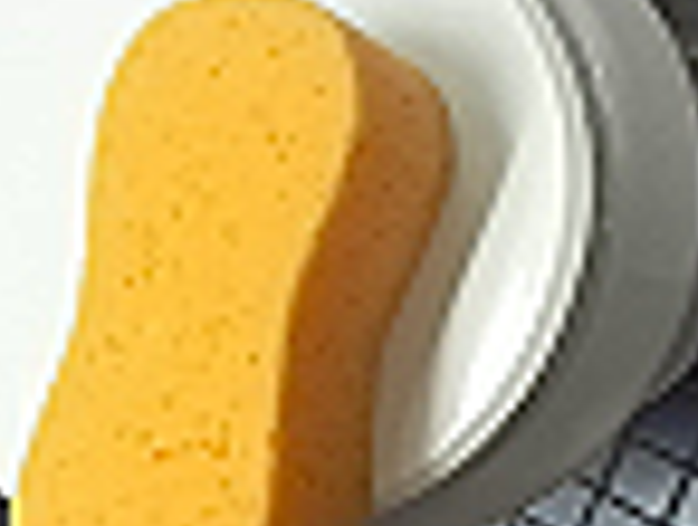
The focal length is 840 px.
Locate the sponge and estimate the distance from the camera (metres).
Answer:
(234, 310), 0.257 metres

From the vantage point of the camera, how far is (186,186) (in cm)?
27.6

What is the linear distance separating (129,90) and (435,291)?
5.16 inches

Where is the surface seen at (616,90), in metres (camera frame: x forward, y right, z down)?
(0.301, 0.092, -0.060)

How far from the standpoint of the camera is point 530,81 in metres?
0.286

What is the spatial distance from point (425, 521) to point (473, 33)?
18.5cm

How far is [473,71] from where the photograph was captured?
299mm

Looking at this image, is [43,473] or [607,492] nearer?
[43,473]

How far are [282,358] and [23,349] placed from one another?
264 mm

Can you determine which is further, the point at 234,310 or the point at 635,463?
the point at 635,463

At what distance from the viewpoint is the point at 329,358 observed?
0.268 m

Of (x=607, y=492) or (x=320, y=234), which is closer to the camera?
(x=320, y=234)

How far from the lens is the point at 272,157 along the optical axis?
0.259m

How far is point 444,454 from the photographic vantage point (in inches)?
11.17

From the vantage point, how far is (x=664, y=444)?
2.226 feet

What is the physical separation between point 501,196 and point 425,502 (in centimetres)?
11.9

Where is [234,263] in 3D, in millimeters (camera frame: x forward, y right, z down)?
(260, -36, 0)

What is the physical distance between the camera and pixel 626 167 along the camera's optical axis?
29.5cm
